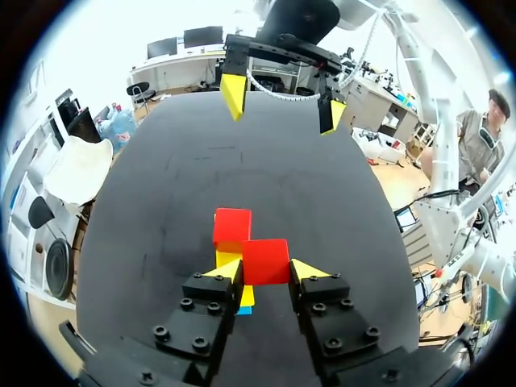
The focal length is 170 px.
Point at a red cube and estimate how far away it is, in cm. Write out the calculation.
Pixel: (266, 258)
Endpoints: (242, 263), (288, 260)
Size in pixels = sqrt((288 - 242)^2 + (263 - 260)^2) = 46 px
Actual size: about 3.1 cm
Distance = focal length * actual size / size in pixels = 170 * 3.1 / 46 = 11.5 cm
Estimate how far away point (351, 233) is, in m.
0.278
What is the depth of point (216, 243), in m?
0.131
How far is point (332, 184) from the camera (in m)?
0.340
